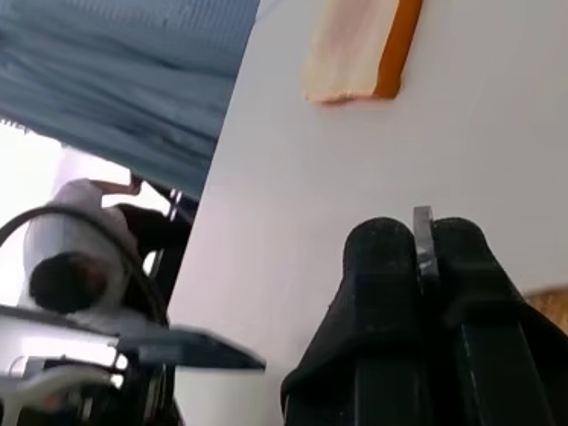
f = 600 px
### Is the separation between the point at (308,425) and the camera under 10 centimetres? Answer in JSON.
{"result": true}

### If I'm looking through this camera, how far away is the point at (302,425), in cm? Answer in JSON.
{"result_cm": 6.4}

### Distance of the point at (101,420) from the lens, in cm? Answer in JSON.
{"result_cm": 26.7}

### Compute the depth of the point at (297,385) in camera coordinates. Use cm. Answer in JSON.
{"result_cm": 6.7}

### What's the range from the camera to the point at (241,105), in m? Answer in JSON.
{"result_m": 0.613}

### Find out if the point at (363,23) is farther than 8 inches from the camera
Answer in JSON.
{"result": true}

